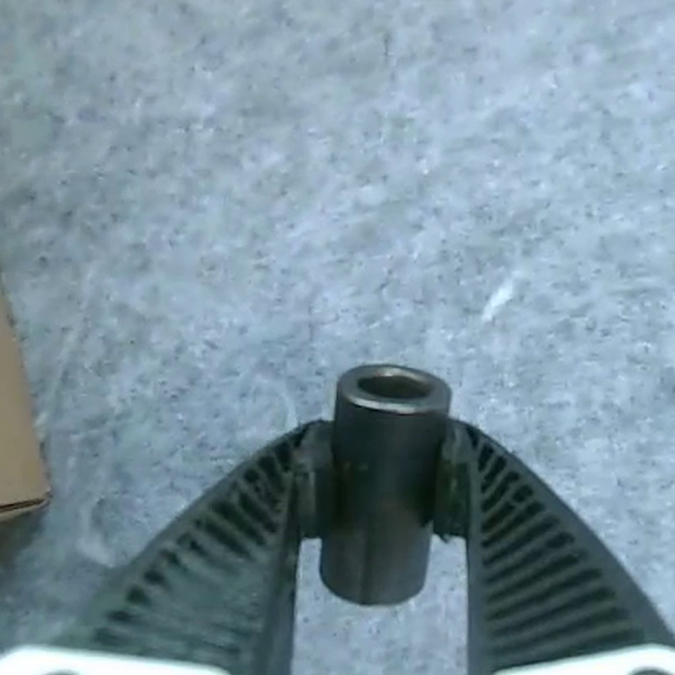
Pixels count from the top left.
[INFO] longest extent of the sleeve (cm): 4
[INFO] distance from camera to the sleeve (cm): 12
